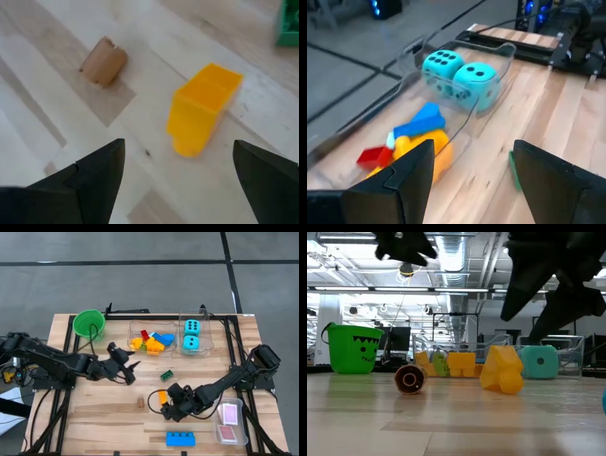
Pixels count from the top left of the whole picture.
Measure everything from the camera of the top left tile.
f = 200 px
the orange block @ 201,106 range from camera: 0.135 m.
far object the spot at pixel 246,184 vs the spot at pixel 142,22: The spot at pixel 142,22.
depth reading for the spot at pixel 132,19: 0.223 m.
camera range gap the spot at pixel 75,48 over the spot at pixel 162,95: 0.049 m.
